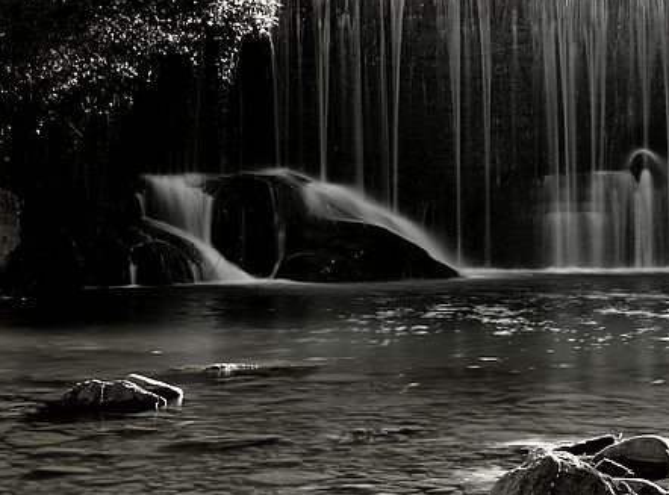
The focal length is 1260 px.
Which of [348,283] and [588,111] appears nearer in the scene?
[348,283]

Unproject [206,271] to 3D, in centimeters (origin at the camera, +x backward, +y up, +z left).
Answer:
(-2210, -42, 219)

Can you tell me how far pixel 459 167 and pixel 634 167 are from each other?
3.82m

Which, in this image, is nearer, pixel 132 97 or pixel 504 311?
pixel 504 311

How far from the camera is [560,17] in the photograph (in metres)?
26.6

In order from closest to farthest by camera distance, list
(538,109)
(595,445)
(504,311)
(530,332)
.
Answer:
(595,445) < (530,332) < (504,311) < (538,109)

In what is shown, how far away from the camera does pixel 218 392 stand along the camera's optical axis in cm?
991

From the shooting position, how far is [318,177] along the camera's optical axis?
84.6 ft

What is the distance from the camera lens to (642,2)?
26834 mm

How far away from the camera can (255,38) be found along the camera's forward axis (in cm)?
2536

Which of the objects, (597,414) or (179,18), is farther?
(179,18)

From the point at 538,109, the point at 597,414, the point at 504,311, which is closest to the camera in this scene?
the point at 597,414

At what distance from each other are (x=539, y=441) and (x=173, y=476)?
2249 millimetres

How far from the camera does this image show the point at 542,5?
2652 cm

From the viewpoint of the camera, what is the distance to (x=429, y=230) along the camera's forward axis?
2623 centimetres

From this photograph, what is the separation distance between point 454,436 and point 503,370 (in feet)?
10.6

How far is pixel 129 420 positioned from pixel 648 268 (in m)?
18.8

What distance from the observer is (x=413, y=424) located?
8.34 meters

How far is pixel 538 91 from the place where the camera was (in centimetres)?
2665

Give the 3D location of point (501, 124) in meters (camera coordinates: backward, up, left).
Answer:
(-26.67, 2.61, -3.55)

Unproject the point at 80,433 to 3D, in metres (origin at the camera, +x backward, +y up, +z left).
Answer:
(-8.11, -1.17, 1.58)

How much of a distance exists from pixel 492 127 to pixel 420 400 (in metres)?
17.9

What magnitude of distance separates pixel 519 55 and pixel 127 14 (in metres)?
9.86
